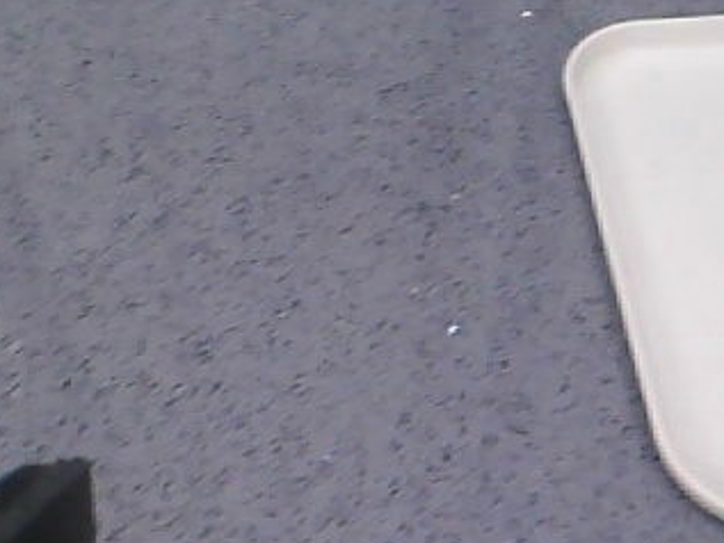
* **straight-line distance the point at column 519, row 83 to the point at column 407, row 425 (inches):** 6.3
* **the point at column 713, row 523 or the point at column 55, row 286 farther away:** point at column 55, row 286
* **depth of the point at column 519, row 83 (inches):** 17.1
